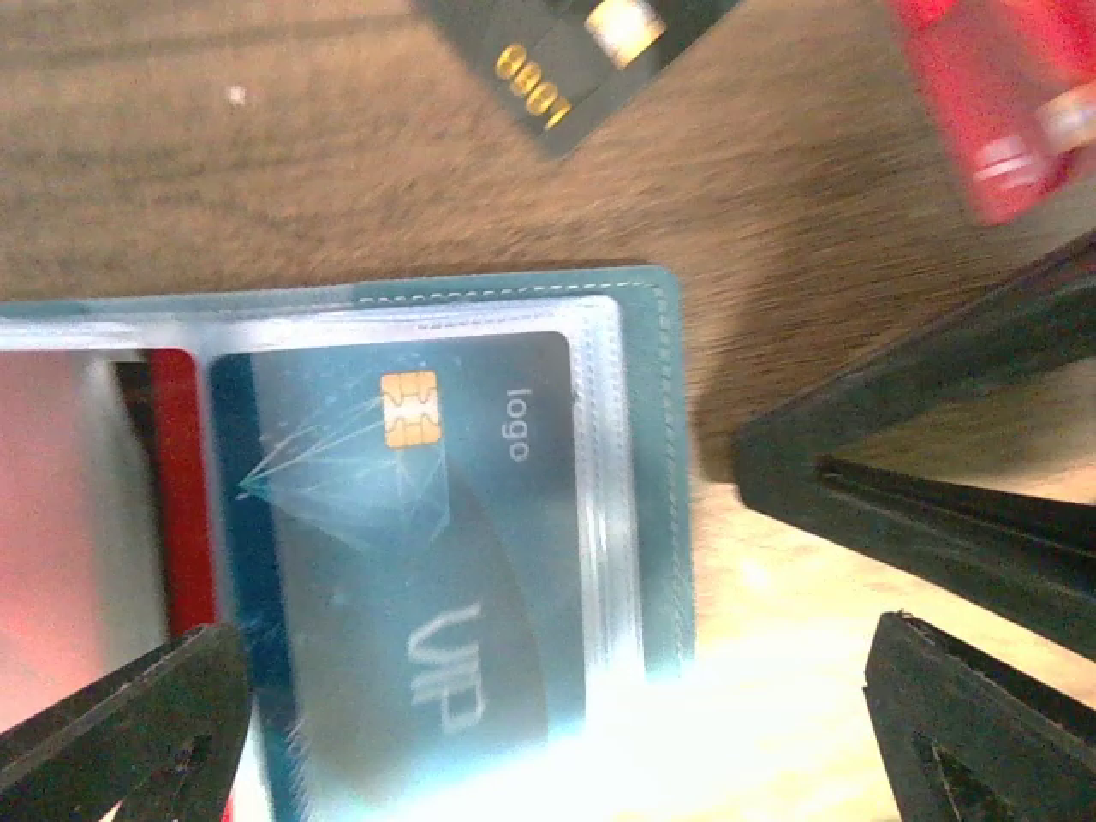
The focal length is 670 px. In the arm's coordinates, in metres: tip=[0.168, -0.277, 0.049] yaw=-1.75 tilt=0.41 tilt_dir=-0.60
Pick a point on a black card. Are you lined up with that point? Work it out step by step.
Black card: pixel (560, 60)
Going straight down, the gripper lands at: (527, 586)
Offset right in the image ~ 0.008 m
Offset up in the image ~ 0.097 m
Image right, in the arm's axes = (cos(yaw), sin(yaw)) = (cos(-1.75), sin(-1.75)) = (-0.178, -0.984)
Image up, in the arm's axes = (-sin(yaw), cos(yaw)) = (0.984, -0.178)
Move = offset right * image right + offset up * image up = 0.008 * (-0.178, -0.984) + 0.097 * (0.984, -0.178) = (0.094, -0.025) m
Goal = tip + move = (0.168, -0.277) + (0.094, -0.025) = (0.262, -0.302) m
Distance to move = sqrt(0.094**2 + (-0.025)**2) = 0.097 m
Lined up (within 0.02 m)? 0.097 >= 0.02, so no
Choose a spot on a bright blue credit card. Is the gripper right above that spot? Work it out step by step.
Bright blue credit card: pixel (401, 514)
Going straight down, the gripper lands at: (527, 586)
Offset right in the image ~ -0.023 m
Offset up in the image ~ 0.015 m
Image right, in the arm's axes = (cos(yaw), sin(yaw)) = (cos(-1.75), sin(-1.75)) = (-0.178, -0.984)
Image up, in the arm's axes = (-sin(yaw), cos(yaw)) = (0.984, -0.178)
Move = offset right * image right + offset up * image up = -0.023 * (-0.178, -0.984) + 0.015 * (0.984, -0.178) = (0.019, 0.020) m
Goal = tip + move = (0.168, -0.277) + (0.019, 0.020) = (0.187, -0.257) m
Distance to move = sqrt(0.019**2 + 0.020**2) = 0.028 m
Lined up (within 0.02 m)? 0.028 >= 0.02, so no
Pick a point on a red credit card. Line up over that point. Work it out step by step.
Red credit card: pixel (1002, 67)
Going straight down, the gripper lands at: (527, 586)
Offset right in the image ~ 0.097 m
Offset up in the image ~ 0.101 m
Image right, in the arm's axes = (cos(yaw), sin(yaw)) = (cos(-1.75), sin(-1.75)) = (-0.178, -0.984)
Image up, in the arm's axes = (-sin(yaw), cos(yaw)) = (0.984, -0.178)
Move = offset right * image right + offset up * image up = 0.097 * (-0.178, -0.984) + 0.101 * (0.984, -0.178) = (0.082, -0.113) m
Goal = tip + move = (0.168, -0.277) + (0.082, -0.113) = (0.250, -0.390) m
Distance to move = sqrt(0.082**2 + (-0.113)**2) = 0.140 m
Lined up to begin with (within 0.02 m)? 0.140 >= 0.02, so no
